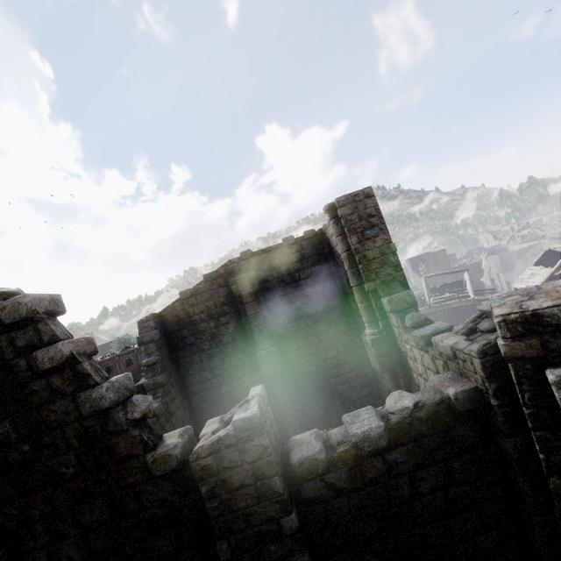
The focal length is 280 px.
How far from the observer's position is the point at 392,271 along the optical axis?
930 cm

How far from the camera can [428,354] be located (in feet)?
23.2

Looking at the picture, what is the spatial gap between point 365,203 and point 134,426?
28.4 feet

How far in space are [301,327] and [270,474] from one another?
9877mm

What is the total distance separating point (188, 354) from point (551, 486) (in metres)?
13.5

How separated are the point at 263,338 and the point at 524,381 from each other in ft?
35.4

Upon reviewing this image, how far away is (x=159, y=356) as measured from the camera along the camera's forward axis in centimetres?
1293

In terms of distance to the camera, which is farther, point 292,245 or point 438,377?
point 292,245

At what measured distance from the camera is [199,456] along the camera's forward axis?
4578 mm

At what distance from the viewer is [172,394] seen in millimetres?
12883

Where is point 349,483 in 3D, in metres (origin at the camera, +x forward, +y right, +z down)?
(4.93, 1.21, 3.57)

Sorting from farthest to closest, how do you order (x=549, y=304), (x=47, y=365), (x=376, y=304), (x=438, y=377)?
(x=376, y=304) → (x=438, y=377) → (x=47, y=365) → (x=549, y=304)

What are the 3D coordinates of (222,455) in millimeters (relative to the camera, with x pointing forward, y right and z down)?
(4578, -951, 2854)

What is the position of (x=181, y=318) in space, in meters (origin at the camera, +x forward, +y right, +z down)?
(14.33, -5.04, 1.95)

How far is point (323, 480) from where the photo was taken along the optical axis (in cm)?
495

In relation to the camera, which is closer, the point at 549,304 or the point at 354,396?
the point at 549,304

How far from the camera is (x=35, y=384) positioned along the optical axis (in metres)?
4.96

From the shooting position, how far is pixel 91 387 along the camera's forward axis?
4.97 m

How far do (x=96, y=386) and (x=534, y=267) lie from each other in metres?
45.1

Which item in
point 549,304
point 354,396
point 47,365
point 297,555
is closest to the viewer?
point 549,304

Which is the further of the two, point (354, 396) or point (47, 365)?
point (354, 396)

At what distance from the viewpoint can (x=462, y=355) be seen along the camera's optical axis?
4.97m

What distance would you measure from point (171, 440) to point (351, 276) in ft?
23.3
